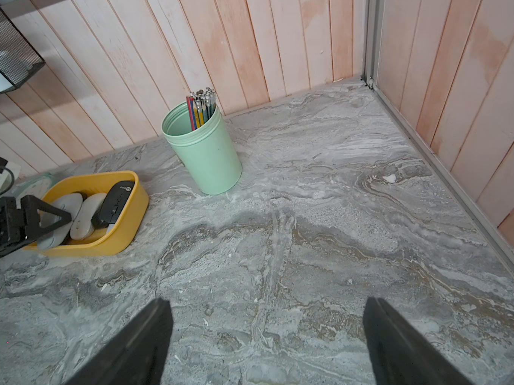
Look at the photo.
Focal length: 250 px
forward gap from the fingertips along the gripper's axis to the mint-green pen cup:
365 millimeters
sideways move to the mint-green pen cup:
122 millimeters to the left
